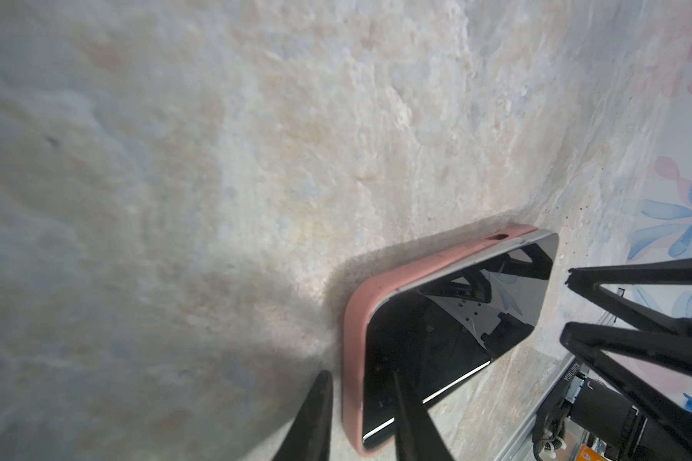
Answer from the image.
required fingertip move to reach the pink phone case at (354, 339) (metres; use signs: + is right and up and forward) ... -0.002, +0.019, +0.003
